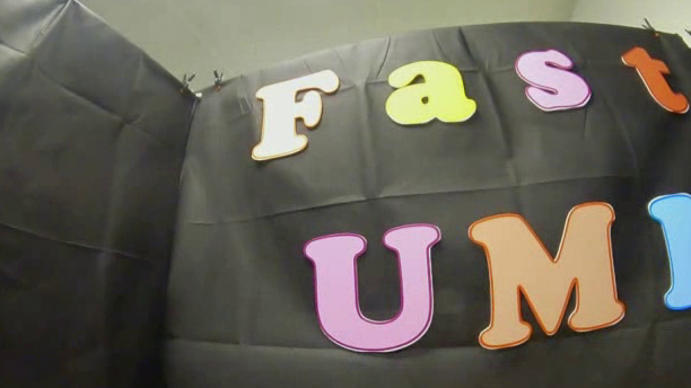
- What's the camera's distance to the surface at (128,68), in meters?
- 0.851 meters
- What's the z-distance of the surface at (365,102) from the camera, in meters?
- 0.952 meters
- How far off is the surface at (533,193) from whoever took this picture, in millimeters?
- 701 millimeters
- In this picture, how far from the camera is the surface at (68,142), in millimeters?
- 601 millimeters
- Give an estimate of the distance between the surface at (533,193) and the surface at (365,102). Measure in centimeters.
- 50.6 centimeters
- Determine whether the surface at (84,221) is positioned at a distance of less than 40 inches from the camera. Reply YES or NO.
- YES
